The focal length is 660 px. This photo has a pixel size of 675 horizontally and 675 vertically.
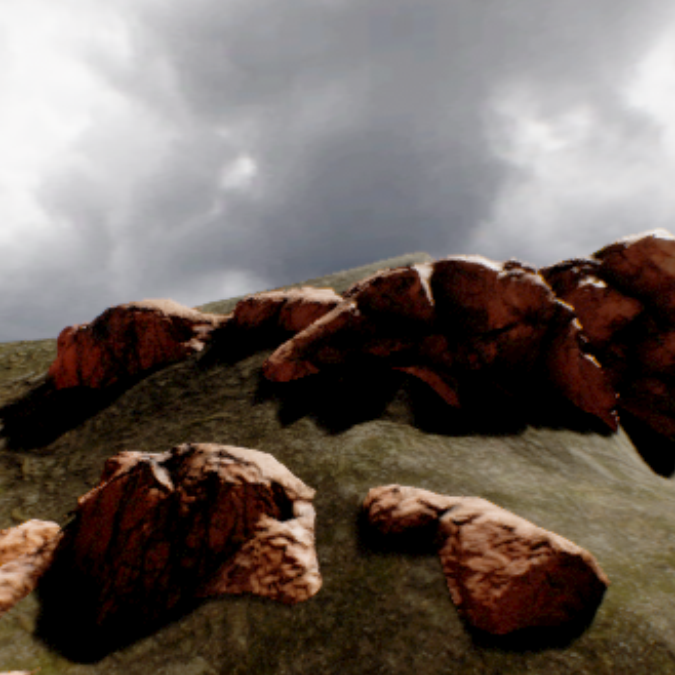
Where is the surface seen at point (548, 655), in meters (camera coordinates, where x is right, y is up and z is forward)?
(3.45, -5.25, 10.49)

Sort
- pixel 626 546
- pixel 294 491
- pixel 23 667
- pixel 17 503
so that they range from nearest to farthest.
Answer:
pixel 23 667 < pixel 626 546 < pixel 294 491 < pixel 17 503

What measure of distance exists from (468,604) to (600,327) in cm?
2006

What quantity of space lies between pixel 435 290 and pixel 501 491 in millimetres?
9495

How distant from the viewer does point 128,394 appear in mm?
24206

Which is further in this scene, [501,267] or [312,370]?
[501,267]

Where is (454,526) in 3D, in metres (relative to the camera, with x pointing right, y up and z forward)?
(2.37, -3.94, 13.35)

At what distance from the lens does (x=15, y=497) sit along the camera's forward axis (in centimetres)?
1913

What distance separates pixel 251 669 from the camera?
11102mm

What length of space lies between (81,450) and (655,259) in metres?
24.7

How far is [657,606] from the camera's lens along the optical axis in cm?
1164

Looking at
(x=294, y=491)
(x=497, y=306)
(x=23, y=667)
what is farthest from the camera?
(x=497, y=306)

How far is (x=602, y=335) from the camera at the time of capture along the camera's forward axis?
2899cm

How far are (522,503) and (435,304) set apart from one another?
9371mm

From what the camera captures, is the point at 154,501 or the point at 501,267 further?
the point at 501,267

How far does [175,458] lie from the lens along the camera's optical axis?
1614cm

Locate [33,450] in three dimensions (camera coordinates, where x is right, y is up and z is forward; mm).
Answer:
(-10900, -4080, 22250)

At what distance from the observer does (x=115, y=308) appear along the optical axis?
2784cm

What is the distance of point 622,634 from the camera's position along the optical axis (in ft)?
35.7

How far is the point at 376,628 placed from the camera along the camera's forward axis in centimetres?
1149

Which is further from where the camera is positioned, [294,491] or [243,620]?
[294,491]

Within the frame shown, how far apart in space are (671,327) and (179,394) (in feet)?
67.7

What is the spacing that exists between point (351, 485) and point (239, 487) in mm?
2707
